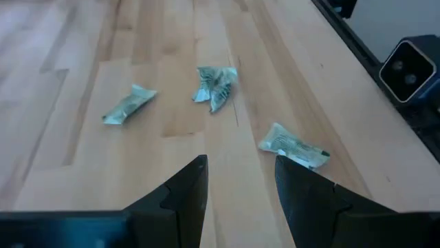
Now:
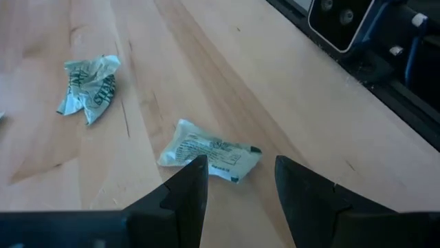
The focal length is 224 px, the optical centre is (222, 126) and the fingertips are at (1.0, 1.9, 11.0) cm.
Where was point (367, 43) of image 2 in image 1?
[422, 100]
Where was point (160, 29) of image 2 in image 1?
[262, 53]
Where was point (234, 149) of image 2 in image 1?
[310, 150]
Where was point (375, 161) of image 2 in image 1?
[407, 182]
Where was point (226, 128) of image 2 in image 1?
[305, 135]
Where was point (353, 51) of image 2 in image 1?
[410, 103]
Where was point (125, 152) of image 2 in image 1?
[235, 135]
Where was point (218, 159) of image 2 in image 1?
[300, 153]
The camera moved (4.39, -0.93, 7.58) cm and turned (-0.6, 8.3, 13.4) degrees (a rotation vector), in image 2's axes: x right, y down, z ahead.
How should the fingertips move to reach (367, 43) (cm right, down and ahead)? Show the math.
In image 1: (422, 100)
Lens distortion: small
Corrected for the turn = (422, 100) rotated by (0.6, -8.3, -13.4) degrees = (361, 63)
Parallax in y = 63 - 43 = 20 px
Pixels from centre = 63 - 126 = -63 px
Depth = (focal length * move down - pixels from centre * move ahead) / parallax = (224 * (-0.93) - (-63) * 7.58) / 20 = (-208.32 - (-477.54)) / 20 = 269.22 / 20 = 13.5 cm
Right of the camera ≈ 8.9 cm
Down from the camera ≈ -5.1 cm
From the fingertips = (right, down, depth) - fingertips = (8.9, -5.1, 13.5) - (1.0, 1.9, 11.0) = (7.9, -7.0, 2.5) cm
Is that point where the fingertips would close? no
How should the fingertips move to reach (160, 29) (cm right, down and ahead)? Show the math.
In image 1: (262, 53)
Lens distortion: small
Corrected for the turn = (262, 53) rotated by (0.6, -8.3, -13.4) degrees = (211, 48)
Parallax in x = 211 - 160 = 51 px
Pixels from centre = 211 - 222 = -11 px
Depth = (focal length * move right - pixels from centre * move ahead) / parallax = (224 * 4.39 - (-11) * 7.58) / 51 = (983.36 - (-83.38)) / 51 = 1066.74 / 51 = 20.9 cm
Right of the camera = (x - centre x) * depth / focal length = (160 - 222) * 20.9 / 224 = -5.8 cm
Down from the camera = (y - centre y) * depth / focal length = (29 - 126) * 20.9 / 224 = -9.1 cm
From the fingertips = (right, down, depth) - fingertips = (-5.8, -9.1, 20.9) - (1.0, 1.9, 11.0) = (-6.8, -11.0, 9.9) cm
Is that point where the fingertips would close? no
